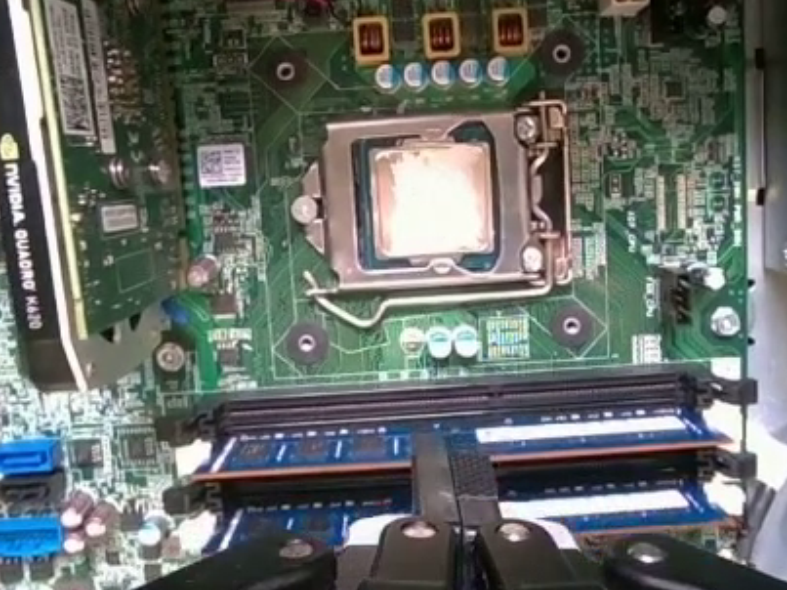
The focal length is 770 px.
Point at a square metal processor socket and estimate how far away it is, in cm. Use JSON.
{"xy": [430, 184], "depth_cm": 20.9}
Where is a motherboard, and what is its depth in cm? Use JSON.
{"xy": [256, 96], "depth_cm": 21.1}
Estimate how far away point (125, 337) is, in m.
0.176
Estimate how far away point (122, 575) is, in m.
0.229
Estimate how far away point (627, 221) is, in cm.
21.5
